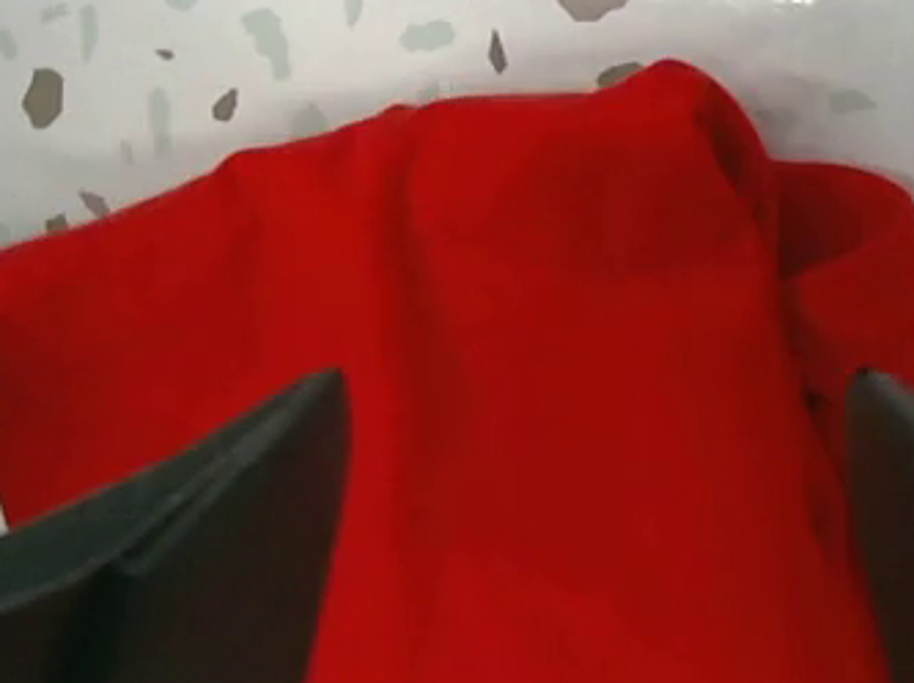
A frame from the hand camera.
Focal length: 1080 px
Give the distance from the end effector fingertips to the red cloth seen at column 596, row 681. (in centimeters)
10.8 centimeters

